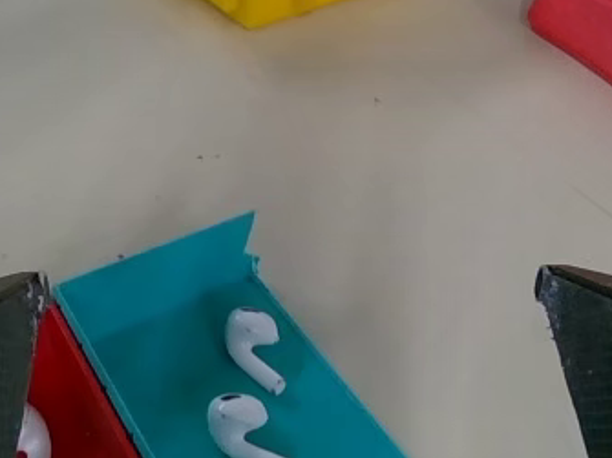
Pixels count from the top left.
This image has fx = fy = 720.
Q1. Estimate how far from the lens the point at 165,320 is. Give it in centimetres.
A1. 24.1

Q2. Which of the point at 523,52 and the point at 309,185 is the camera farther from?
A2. point at 523,52

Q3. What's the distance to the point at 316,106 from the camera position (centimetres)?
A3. 35.7

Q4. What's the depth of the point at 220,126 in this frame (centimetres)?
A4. 32.9

